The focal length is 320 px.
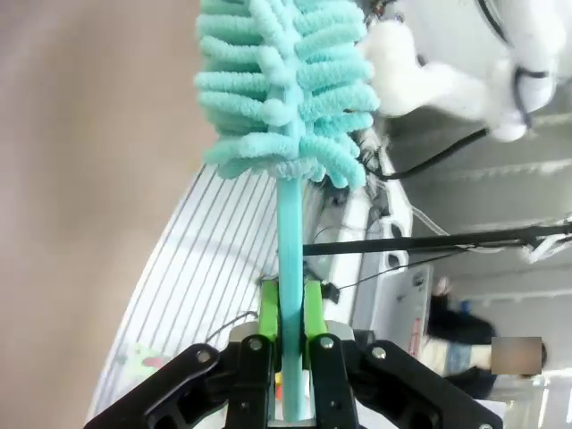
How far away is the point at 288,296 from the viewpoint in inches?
5.35

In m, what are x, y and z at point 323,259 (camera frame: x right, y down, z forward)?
(0.106, 0.113, 0.901)

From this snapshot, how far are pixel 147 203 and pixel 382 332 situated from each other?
85.0 cm

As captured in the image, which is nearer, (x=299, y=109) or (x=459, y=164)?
(x=299, y=109)

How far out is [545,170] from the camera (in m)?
2.300

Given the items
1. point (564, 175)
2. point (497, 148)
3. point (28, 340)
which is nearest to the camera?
point (28, 340)

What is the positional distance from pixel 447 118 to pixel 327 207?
3.063 m

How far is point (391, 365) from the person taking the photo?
0.315ft

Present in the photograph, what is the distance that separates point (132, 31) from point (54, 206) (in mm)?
279

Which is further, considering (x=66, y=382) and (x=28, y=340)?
(x=66, y=382)

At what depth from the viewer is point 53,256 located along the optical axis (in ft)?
0.994

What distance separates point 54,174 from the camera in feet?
1.010

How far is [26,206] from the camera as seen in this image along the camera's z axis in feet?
0.915

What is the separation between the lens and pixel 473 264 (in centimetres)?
239.9

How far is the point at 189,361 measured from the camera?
0.321 ft

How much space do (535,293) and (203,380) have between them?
8.931 ft

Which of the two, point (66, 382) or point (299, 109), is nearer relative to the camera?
point (299, 109)

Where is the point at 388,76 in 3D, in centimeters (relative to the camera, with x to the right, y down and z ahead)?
(22.1, -31.0, 63.4)

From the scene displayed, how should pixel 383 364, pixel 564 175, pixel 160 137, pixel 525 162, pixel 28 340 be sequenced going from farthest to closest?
1. pixel 525 162
2. pixel 564 175
3. pixel 160 137
4. pixel 28 340
5. pixel 383 364

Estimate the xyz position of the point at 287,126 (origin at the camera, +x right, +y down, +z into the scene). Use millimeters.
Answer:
(0, -33, 113)

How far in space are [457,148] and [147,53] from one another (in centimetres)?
77.1

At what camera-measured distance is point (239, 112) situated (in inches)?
4.39

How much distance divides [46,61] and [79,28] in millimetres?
71
